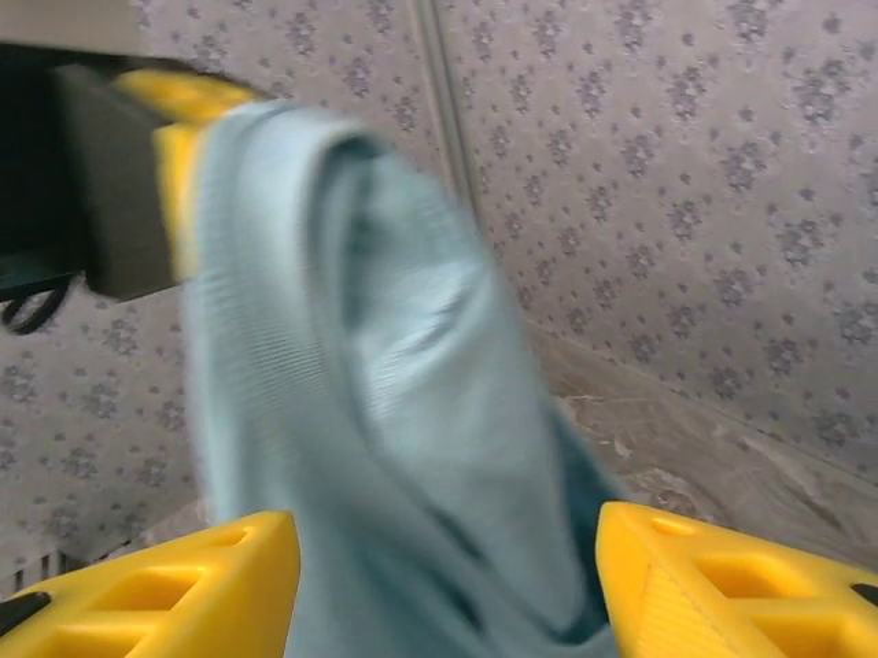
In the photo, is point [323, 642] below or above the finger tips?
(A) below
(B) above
A

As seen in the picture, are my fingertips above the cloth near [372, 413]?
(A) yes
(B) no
B

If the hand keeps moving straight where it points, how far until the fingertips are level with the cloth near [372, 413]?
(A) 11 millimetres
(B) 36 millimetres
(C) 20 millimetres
B

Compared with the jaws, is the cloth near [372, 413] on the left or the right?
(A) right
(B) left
B

